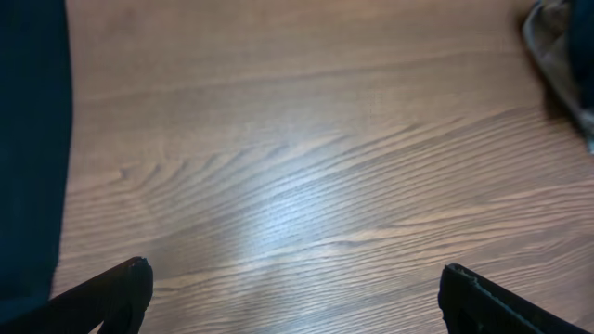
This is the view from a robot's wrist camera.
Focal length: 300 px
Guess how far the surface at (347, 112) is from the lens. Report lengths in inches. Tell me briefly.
Depth: 15.4 inches.
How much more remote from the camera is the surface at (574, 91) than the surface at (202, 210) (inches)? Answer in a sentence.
I'd say 3.8 inches.
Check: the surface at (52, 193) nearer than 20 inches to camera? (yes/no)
yes
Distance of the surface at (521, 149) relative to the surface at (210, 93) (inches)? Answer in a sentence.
It's about 17.0 inches.
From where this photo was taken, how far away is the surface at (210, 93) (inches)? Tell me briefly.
Depth: 14.3 inches.
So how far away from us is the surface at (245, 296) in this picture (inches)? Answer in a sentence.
The surface at (245, 296) sits about 12.4 inches away.
